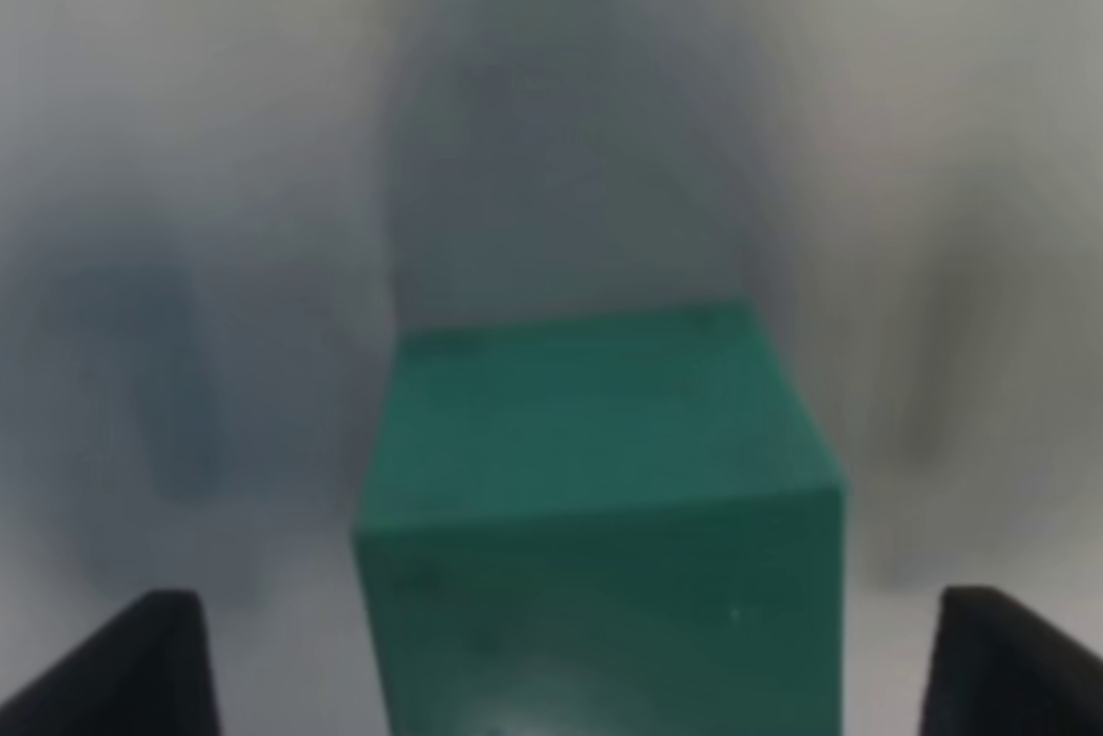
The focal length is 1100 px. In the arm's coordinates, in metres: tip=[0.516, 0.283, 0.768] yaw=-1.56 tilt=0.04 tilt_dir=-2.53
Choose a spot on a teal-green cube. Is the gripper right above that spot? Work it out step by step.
Teal-green cube: pixel (600, 529)
Where the gripper would land: (585, 624)
Gap right in the image ≈ 0.000 m
Gap up in the image ≈ 0.027 m
Image right, in the arm's axes = (cos(yaw), sin(yaw)) = (cos(-1.56), sin(-1.56)) = (0.011, -1.000)
Image up, in the arm's axes = (-sin(yaw), cos(yaw)) = (1.000, 0.011)
Move = gap right × image right + gap up × image up = 0.000 × (0.011, -1.000) + 0.027 × (1.000, 0.011) = (0.027, 0.000) m
Goal = tip + move = (0.516, 0.283) + (0.027, 0.000) = (0.543, 0.283) m
Length of the move = √(0.027² + 0.000²) = 0.027 m
Lined up (within 0.02 m)? 0.027 ≥ 0.02, so no
